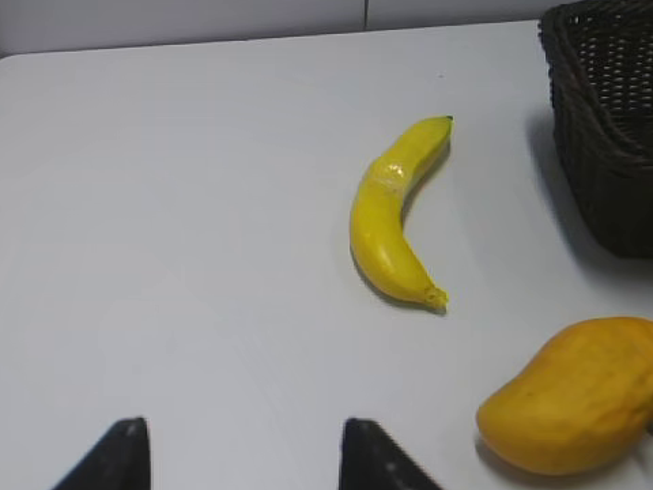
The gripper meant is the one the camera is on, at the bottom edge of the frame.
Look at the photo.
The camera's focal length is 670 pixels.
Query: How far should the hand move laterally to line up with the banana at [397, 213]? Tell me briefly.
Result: For the banana at [397, 213]: 11.7 cm right.
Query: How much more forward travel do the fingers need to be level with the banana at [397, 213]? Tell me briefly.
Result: The banana at [397, 213]: 37.2 cm.
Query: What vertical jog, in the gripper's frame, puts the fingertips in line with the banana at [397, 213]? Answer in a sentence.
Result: Move the gripper 4.8 cm down.
